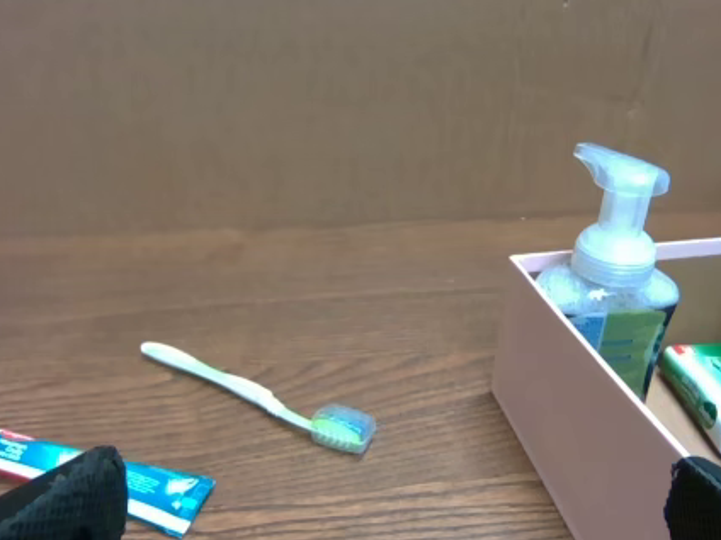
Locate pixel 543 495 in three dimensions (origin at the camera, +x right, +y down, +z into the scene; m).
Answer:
(0.101, 0.124, 0.295)

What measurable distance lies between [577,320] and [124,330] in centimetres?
33.8

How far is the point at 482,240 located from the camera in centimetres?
58.8

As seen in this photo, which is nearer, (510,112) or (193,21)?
(193,21)

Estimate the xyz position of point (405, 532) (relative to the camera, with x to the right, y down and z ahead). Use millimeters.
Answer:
(23, 134, 278)

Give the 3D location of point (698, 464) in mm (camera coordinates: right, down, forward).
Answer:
(54, 31, 84)

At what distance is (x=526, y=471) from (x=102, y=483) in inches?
10.67

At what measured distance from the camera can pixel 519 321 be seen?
0.319 m

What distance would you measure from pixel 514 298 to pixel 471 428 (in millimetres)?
88

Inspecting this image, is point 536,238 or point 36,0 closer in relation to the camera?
point 36,0

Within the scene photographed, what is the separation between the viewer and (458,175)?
61.2 centimetres

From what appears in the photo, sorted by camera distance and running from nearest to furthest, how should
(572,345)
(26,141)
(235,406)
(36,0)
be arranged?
1. (572,345)
2. (235,406)
3. (36,0)
4. (26,141)

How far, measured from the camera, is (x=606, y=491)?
0.237 m

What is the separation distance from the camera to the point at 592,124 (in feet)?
1.966

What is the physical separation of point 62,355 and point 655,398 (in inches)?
16.61

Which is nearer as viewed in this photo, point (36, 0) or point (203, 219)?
point (36, 0)

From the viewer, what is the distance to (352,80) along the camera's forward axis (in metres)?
0.553

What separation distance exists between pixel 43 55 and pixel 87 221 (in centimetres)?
16.3

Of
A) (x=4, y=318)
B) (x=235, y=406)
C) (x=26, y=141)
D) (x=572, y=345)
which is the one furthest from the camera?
(x=26, y=141)

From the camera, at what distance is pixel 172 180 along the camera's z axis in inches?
23.00

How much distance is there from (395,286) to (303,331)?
0.347 ft

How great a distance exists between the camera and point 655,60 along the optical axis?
1.873ft

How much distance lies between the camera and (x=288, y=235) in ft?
1.977
